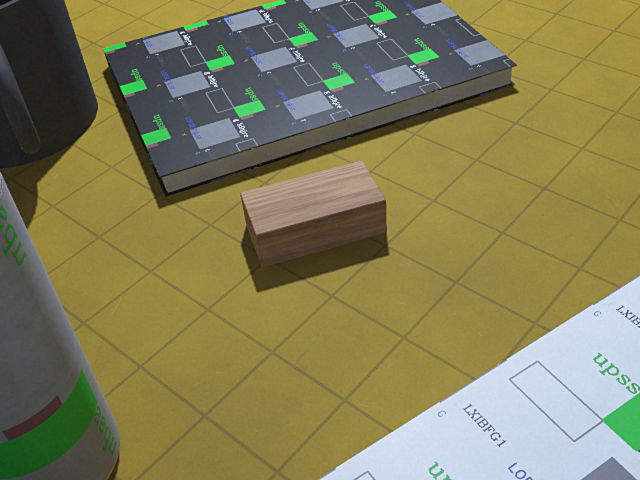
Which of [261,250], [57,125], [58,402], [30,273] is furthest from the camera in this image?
[57,125]

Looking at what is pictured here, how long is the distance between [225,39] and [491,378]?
29.7cm

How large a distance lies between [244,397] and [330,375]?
0.116 ft

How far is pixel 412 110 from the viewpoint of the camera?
436 millimetres

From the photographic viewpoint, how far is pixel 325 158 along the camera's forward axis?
1.368 ft

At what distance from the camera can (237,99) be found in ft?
1.44

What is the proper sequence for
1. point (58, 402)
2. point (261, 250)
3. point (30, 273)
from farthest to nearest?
1. point (261, 250)
2. point (58, 402)
3. point (30, 273)

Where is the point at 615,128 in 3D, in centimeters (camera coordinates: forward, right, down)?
(41.7, 15.7, -5.9)

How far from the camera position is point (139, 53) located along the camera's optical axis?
0.48 m

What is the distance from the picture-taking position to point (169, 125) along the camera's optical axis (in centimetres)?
42.6

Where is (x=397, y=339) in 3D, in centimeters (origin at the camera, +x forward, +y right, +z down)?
(32.7, 3.2, 4.1)

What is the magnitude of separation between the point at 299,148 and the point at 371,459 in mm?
205

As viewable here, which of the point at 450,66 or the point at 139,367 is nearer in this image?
the point at 139,367

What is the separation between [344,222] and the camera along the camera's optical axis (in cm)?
35.9

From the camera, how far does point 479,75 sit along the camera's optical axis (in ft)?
1.44

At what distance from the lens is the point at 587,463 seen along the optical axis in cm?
25.1

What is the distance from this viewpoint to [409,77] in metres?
0.44

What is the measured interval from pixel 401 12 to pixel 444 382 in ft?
0.89

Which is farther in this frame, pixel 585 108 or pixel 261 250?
pixel 585 108

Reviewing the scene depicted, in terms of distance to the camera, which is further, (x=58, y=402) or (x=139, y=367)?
(x=139, y=367)

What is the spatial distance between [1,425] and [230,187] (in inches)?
7.68

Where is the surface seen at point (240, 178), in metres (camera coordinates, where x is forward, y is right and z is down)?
(0.410, -0.042, -0.032)

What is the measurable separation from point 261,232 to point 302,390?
7.5cm
